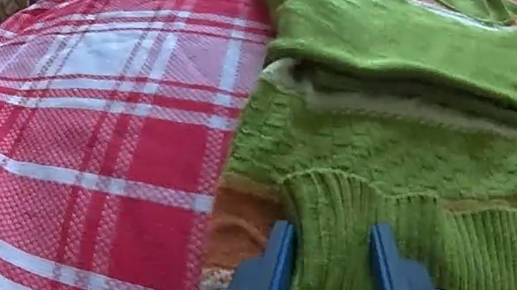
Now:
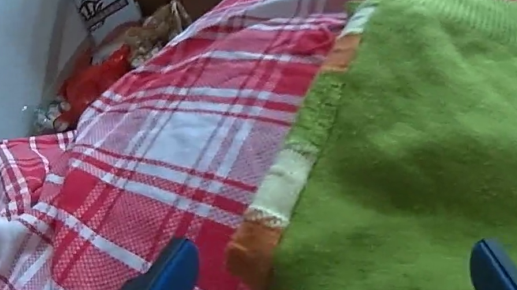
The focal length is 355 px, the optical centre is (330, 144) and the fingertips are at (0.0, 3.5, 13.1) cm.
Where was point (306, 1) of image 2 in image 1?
out of view
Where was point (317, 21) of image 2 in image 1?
out of view
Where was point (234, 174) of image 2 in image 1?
[169, 75]
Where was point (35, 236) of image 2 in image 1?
out of view
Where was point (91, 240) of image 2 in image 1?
[4, 166]
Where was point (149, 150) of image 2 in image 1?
[62, 68]
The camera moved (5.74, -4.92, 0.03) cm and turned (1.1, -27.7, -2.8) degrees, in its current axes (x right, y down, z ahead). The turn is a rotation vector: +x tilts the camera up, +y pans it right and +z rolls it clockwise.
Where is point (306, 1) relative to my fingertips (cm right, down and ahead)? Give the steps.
Same point in image 1: out of view, so can't triangulate
Estimated depth ≈ 29.1 cm
Right of the camera ≈ -2.1 cm
Down from the camera ≈ -12.5 cm
Offset = (right, down, depth) - fingertips = (-2.1, -12.5, 29.1) - (0.0, 3.5, 13.1) = (-2.1, -16.0, 16.0) cm
Would the fingertips close on that exact spot? no
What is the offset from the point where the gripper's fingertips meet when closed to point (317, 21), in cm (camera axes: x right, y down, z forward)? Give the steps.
Same point in image 1: out of view, so can't triangulate
Estimated depth ≈ 27.3 cm
Right of the camera ≈ -1.0 cm
Down from the camera ≈ -9.9 cm
Offset = (right, down, depth) - fingertips = (-1.0, -9.9, 27.3) - (0.0, 3.5, 13.1) = (-1.0, -13.4, 14.2) cm
Would the fingertips close on that exact spot? no
